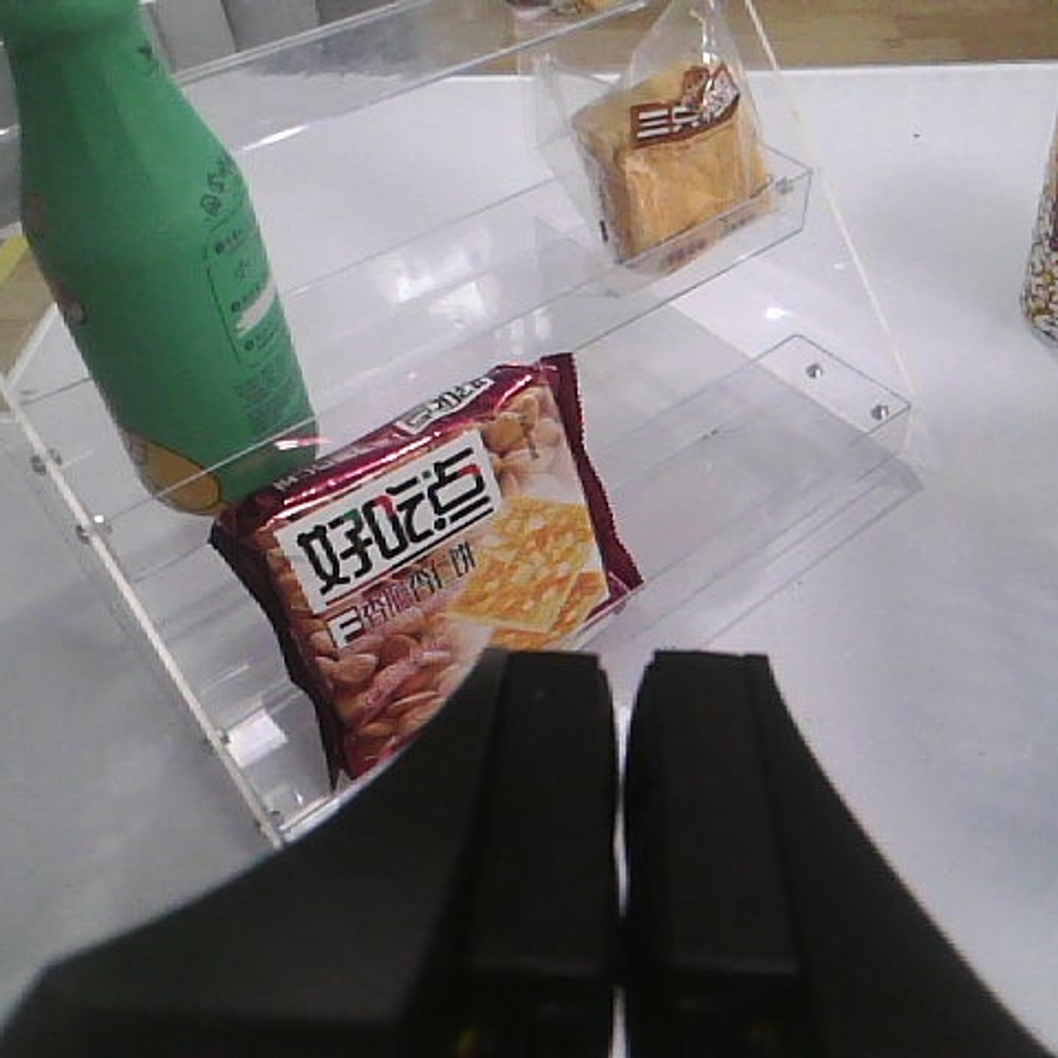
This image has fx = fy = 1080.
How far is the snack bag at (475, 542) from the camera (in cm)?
41.1
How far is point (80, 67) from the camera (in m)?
0.290
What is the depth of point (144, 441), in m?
0.368
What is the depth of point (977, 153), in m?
0.761
